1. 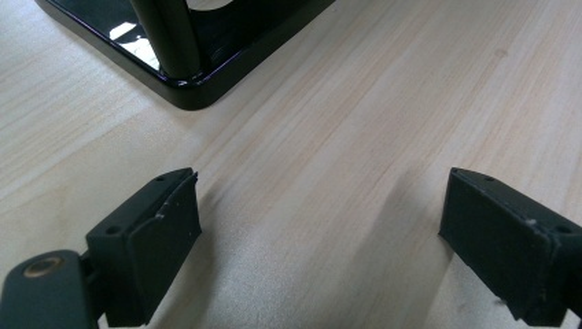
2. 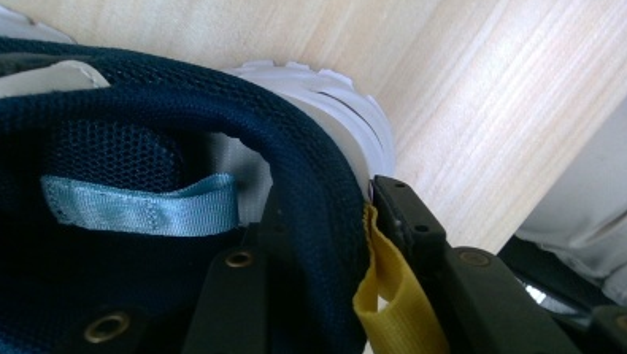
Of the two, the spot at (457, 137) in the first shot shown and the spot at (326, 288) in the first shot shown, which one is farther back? From the camera's viewpoint, the farther of the spot at (457, 137) in the first shot shown and the spot at (326, 288) in the first shot shown is the spot at (457, 137) in the first shot shown.
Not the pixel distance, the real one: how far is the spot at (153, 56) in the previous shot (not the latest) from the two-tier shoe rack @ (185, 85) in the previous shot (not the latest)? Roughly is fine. The spot at (153, 56) in the previous shot (not the latest) and the two-tier shoe rack @ (185, 85) in the previous shot (not the latest) are 2 centimeters apart.
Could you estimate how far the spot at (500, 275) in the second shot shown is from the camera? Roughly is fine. The depth at the spot at (500, 275) in the second shot shown is 7 centimeters.
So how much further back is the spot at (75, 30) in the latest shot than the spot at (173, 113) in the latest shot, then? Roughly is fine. Seen from the camera, the spot at (75, 30) in the latest shot lies further off than the spot at (173, 113) in the latest shot by about 5 centimeters.
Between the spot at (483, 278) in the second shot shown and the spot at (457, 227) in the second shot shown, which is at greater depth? Comparing the spot at (483, 278) in the second shot shown with the spot at (457, 227) in the second shot shown, the object at greater depth is the spot at (457, 227) in the second shot shown.
